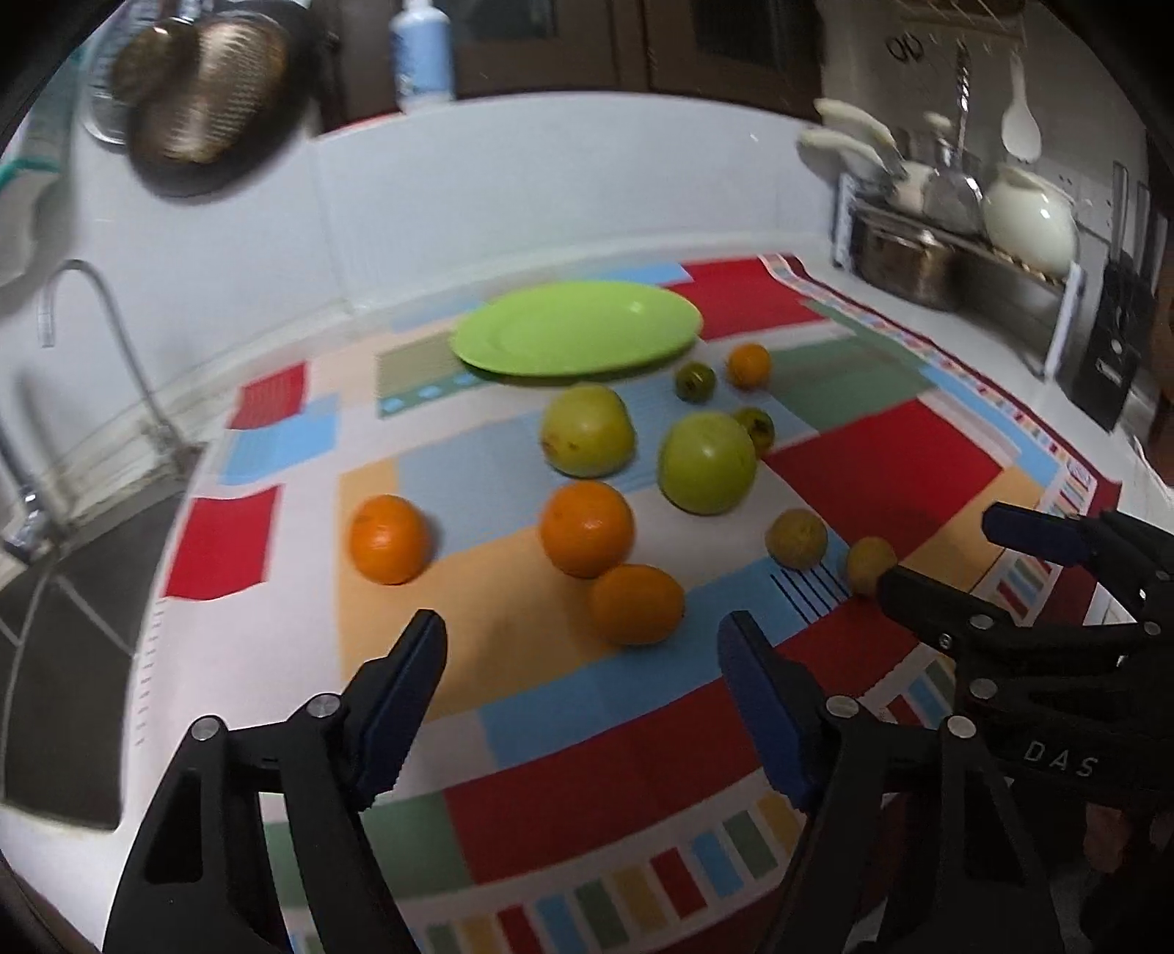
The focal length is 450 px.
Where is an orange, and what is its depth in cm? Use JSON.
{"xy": [588, 525], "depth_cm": 17.7}
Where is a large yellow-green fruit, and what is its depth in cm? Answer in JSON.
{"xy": [588, 435], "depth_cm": 21.7}
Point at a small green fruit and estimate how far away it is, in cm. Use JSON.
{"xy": [695, 379], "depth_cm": 27.9}
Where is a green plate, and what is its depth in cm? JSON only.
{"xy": [564, 329], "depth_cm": 39.1}
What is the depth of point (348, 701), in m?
0.073
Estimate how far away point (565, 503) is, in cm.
18.4
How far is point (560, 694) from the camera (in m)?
0.157
